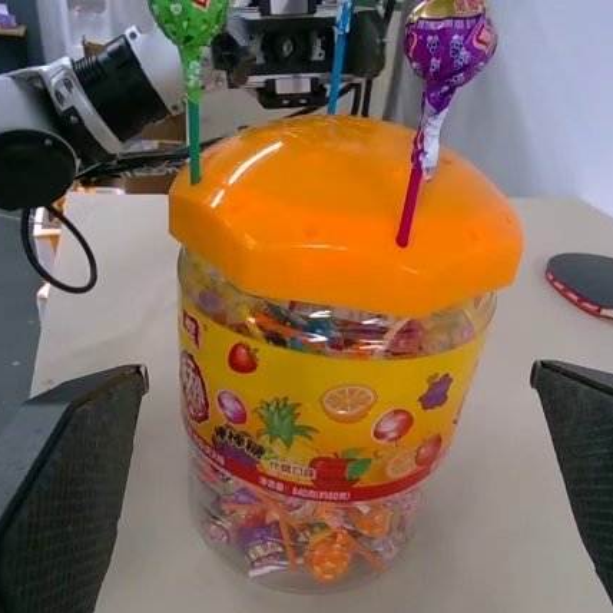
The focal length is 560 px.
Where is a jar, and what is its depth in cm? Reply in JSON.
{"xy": [330, 340], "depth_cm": 18.6}
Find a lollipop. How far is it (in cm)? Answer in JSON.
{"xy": [450, 36], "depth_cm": 14.3}
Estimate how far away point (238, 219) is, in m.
0.174
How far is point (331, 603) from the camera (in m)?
0.264
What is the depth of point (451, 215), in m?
0.178
